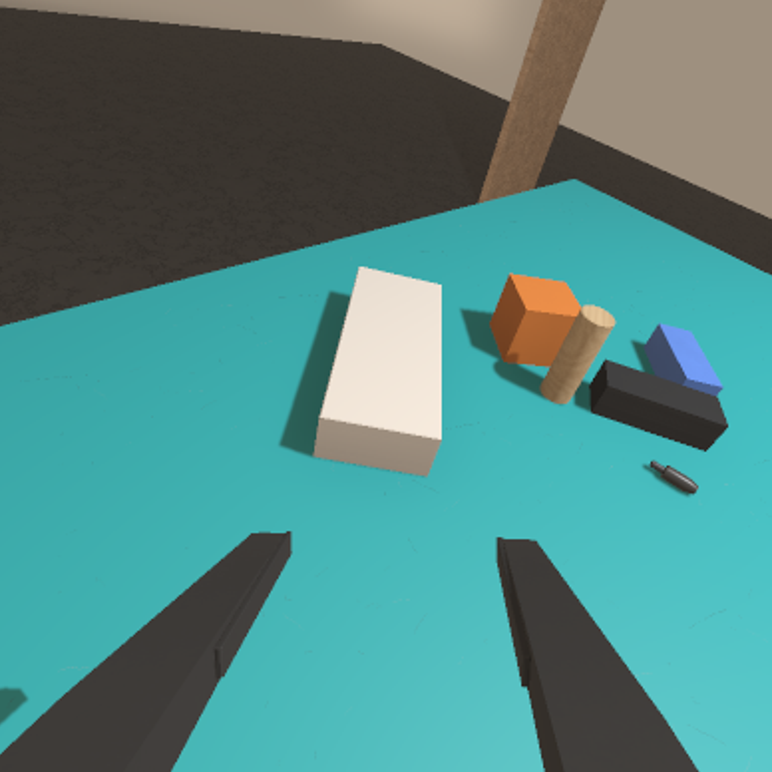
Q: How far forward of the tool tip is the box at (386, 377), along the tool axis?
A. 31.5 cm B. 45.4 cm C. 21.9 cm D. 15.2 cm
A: C
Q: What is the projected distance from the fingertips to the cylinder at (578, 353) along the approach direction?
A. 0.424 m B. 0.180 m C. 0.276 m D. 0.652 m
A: C
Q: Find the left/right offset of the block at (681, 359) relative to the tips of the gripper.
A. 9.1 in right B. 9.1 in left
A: A
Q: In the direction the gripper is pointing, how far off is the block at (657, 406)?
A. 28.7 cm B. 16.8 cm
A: A
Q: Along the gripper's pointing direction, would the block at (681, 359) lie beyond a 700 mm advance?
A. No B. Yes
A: A
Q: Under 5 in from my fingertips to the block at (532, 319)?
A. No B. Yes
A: A
